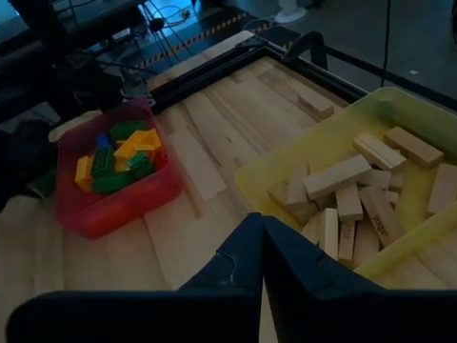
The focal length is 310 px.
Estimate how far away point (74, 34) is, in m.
0.851
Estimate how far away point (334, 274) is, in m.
0.064
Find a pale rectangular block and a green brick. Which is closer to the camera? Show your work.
Pale rectangular block: pixel (421, 152), depth: about 38.9 cm
Green brick: pixel (121, 131), depth: about 57.0 cm
Comparison: 38.9 < 57.0
Closer: pale rectangular block
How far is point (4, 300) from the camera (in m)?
0.447
